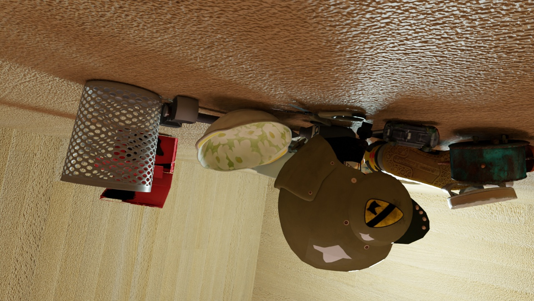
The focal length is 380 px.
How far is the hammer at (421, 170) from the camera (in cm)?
91.9
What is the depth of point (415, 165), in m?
0.776
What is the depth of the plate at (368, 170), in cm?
102.4
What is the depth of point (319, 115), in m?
0.671
